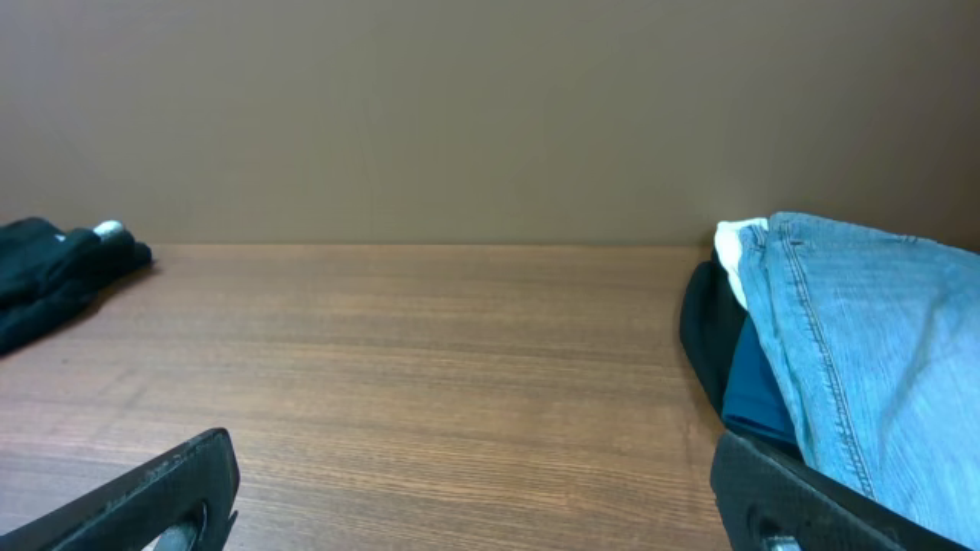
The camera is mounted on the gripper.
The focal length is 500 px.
> Find the left/right offset of the denim located at (x=862, y=293) relative to the tips of the gripper. (Unit: centimetres) Answer in JSON. Count right as positive.
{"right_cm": 30.6}
> By how much should the gripper move forward to bring its tips level with the denim located at (x=862, y=293)? (Unit: centimetres) Answer in JSON.
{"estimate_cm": 28.9}
